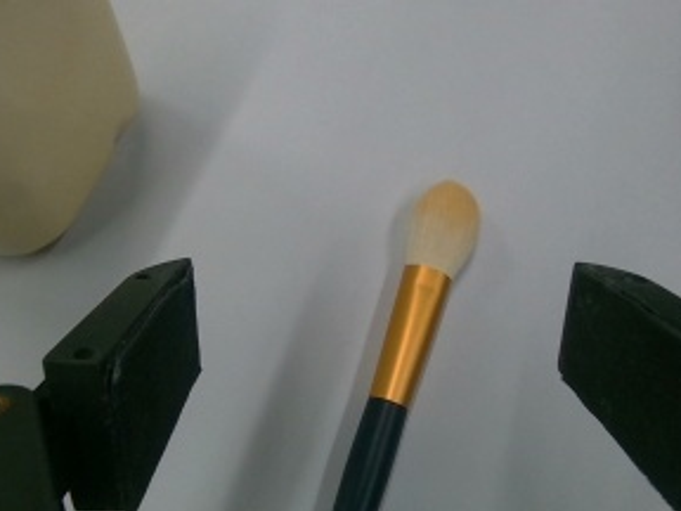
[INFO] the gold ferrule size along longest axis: 4.4 cm
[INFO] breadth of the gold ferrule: 1.3 cm
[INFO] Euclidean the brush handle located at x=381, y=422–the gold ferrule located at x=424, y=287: 4.5 cm
